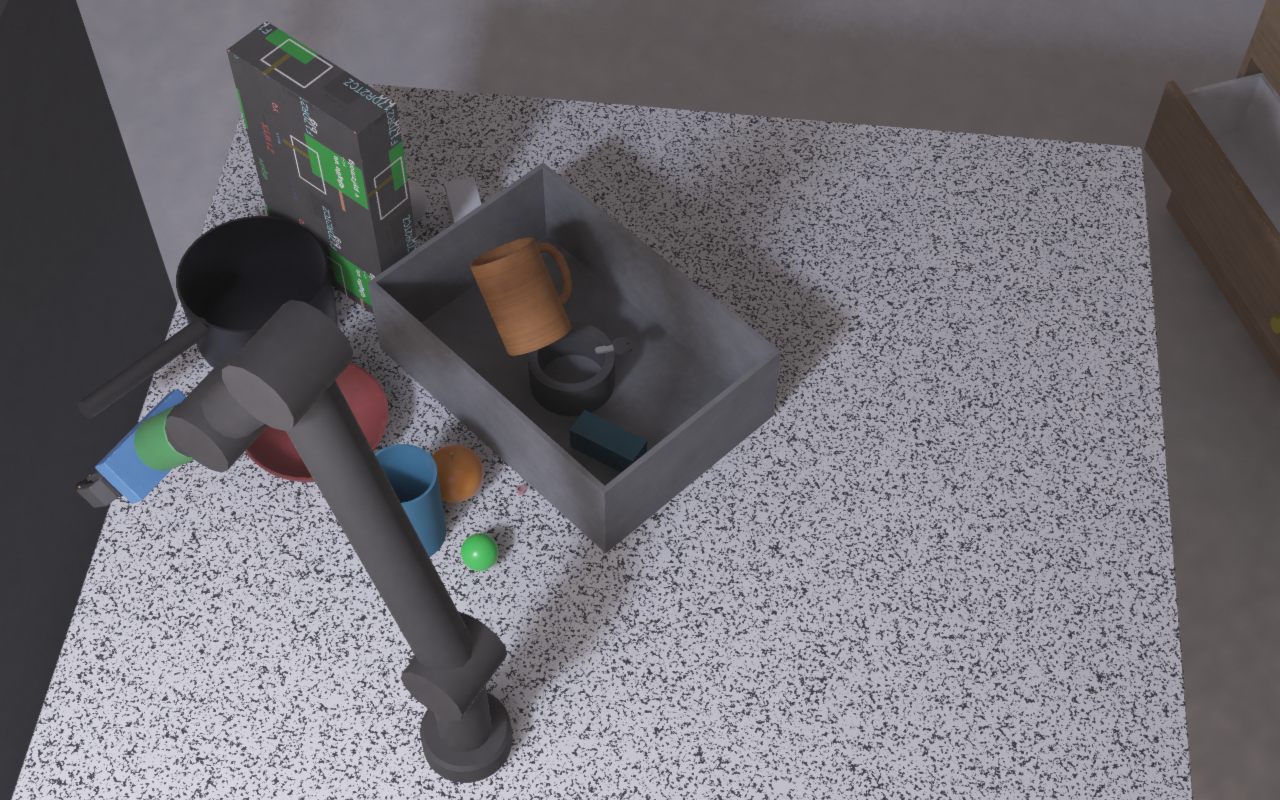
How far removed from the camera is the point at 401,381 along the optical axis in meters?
2.001

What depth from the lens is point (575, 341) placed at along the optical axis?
78.72 inches

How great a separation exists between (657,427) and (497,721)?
40.6 cm

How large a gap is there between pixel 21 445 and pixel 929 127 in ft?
5.429

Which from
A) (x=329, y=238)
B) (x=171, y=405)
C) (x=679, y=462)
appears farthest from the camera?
(x=329, y=238)

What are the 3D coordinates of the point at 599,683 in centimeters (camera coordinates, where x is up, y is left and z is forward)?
(-28.8, 4.1, 178.2)

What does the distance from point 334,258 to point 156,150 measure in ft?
3.815

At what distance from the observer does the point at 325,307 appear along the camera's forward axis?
198.1 cm

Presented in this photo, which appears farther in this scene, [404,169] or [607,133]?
[607,133]

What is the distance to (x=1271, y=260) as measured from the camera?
2530 millimetres

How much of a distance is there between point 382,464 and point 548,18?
5.316 ft

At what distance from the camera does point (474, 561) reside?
1.830 m

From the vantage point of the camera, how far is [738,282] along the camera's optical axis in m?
2.088

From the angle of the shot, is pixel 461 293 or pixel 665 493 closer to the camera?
pixel 665 493

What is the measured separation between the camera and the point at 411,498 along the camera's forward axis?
1.893 m

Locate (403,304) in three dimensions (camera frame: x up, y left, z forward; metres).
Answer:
(0.109, 0.269, 1.996)

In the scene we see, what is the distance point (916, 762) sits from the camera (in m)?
1.734
